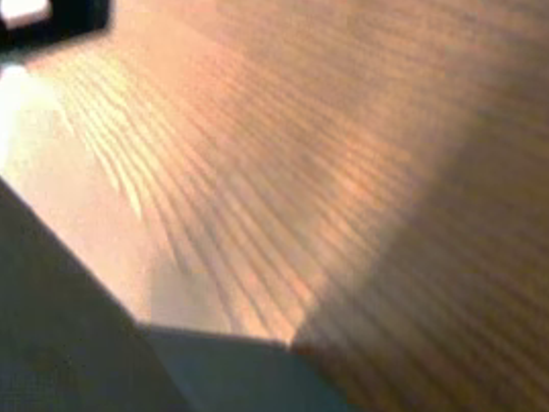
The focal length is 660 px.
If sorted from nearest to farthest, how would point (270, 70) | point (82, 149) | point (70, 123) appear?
point (270, 70)
point (82, 149)
point (70, 123)

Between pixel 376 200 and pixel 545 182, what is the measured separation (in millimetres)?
84

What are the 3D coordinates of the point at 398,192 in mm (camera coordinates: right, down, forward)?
(54, -6, 281)

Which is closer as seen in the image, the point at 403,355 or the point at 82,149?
the point at 403,355

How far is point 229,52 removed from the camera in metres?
0.432

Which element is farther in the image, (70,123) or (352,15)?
(70,123)

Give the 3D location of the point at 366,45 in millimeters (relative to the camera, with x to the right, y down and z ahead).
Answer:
(45, -77, 321)

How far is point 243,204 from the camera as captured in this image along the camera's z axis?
14.97 inches

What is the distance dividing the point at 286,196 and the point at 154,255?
0.149m

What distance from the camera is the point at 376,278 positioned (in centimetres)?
28.0

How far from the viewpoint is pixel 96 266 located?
1.779 ft

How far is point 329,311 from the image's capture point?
301 millimetres

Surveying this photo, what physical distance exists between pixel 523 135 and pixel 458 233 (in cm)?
4.4

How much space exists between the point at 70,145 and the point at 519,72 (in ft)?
1.667

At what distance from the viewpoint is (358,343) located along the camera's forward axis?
0.281 m

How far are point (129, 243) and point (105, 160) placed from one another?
10.6 cm

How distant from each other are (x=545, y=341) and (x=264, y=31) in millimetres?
262

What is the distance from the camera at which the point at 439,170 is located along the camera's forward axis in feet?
0.867

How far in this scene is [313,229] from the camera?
324 millimetres

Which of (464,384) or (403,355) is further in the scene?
(403,355)

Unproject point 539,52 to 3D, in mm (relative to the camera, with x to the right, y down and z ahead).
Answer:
(97, -56, 236)

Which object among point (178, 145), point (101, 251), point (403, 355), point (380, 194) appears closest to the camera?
point (403, 355)

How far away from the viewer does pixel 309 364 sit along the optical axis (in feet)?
0.992
